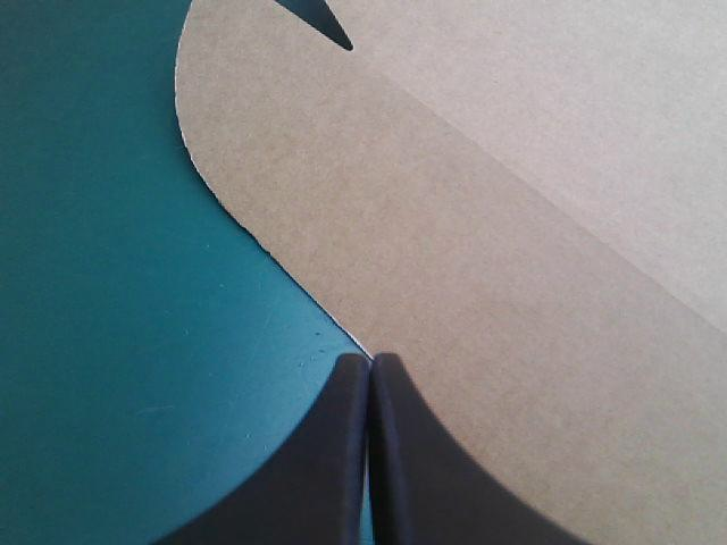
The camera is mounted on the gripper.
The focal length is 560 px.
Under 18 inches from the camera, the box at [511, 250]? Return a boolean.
True
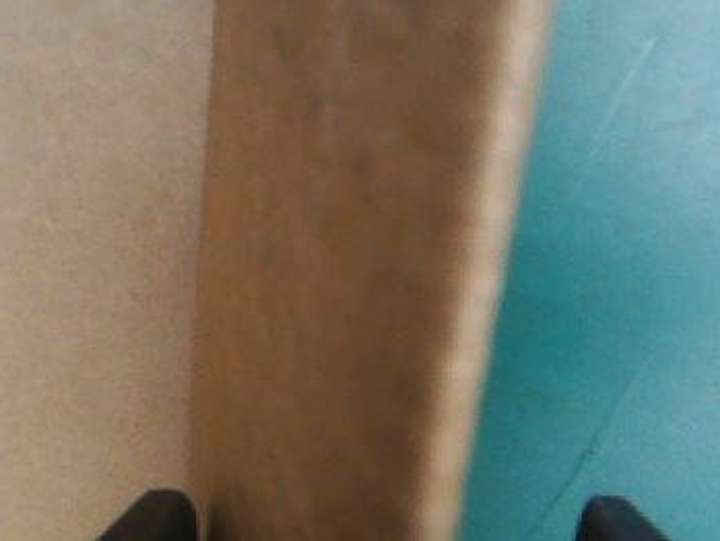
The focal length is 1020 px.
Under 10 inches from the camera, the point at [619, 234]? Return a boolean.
True
